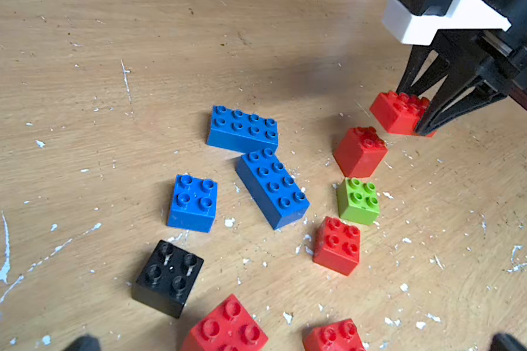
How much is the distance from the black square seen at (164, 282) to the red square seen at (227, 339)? 51 mm
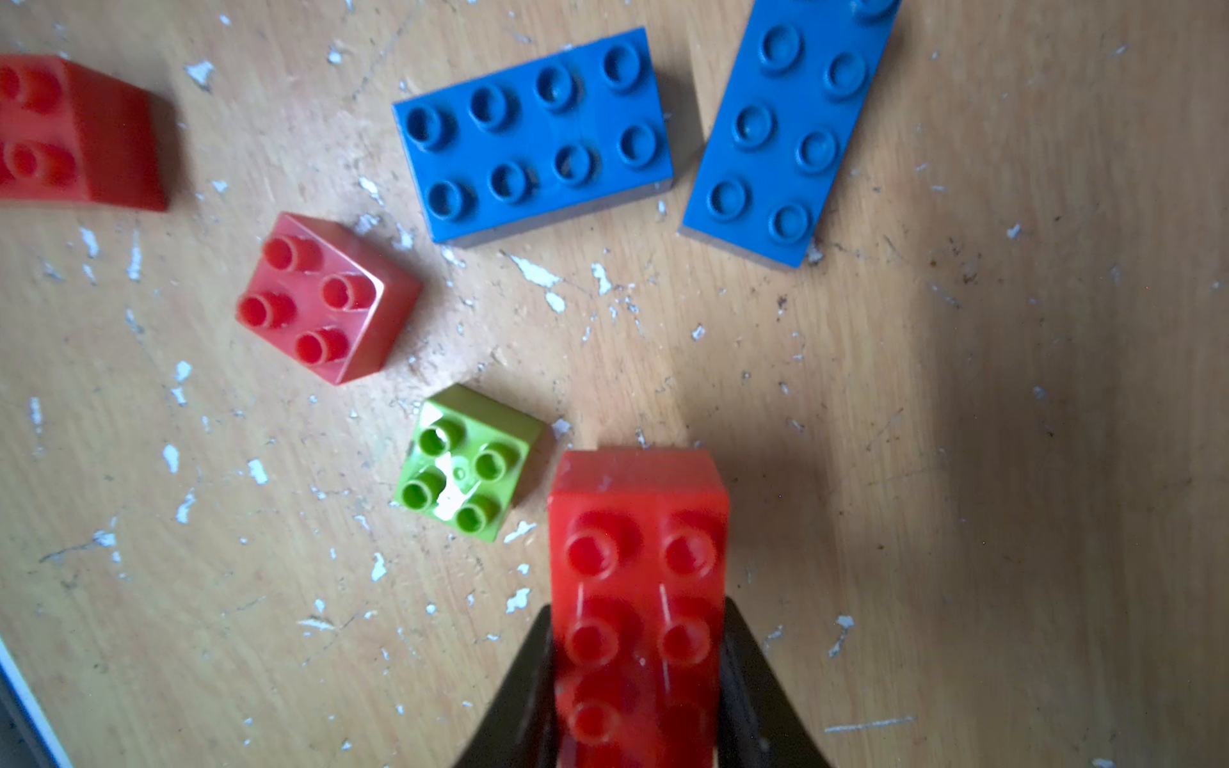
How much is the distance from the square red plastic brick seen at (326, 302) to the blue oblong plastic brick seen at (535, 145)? 64 mm
